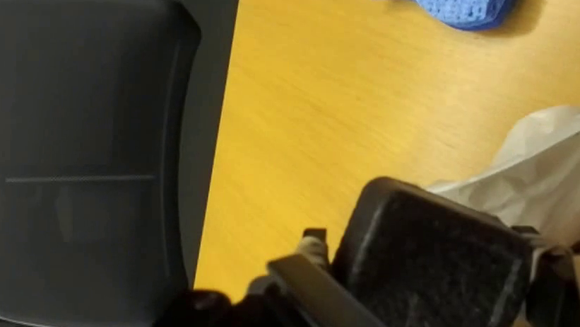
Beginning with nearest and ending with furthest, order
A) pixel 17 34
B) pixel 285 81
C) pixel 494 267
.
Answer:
1. pixel 494 267
2. pixel 285 81
3. pixel 17 34

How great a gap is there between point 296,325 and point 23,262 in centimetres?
80.8

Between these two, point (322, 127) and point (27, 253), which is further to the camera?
point (27, 253)

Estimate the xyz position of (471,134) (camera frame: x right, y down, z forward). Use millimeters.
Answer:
(115, -18, 321)

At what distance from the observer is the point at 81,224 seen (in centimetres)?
84.3

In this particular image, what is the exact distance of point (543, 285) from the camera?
0.136 meters

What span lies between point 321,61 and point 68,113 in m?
0.529

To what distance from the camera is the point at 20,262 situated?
0.800 m

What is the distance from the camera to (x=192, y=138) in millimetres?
933

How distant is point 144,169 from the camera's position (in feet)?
2.980

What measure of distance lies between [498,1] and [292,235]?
276mm

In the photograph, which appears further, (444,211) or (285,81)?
(285,81)

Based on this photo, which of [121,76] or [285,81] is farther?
[121,76]

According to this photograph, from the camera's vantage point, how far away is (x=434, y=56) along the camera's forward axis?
344mm

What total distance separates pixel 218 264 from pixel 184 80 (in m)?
0.403

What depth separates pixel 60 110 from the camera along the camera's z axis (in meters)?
0.818

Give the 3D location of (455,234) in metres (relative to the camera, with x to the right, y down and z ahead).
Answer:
(0.045, 0.019, 0.137)

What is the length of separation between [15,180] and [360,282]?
0.797 meters

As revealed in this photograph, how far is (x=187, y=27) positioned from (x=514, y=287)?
806mm

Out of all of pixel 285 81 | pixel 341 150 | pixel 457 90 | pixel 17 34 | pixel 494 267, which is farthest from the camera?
pixel 17 34

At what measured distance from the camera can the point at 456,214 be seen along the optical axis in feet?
0.449

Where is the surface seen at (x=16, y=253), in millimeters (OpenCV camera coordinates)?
(-407, 134, 800)

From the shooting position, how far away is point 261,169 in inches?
20.67
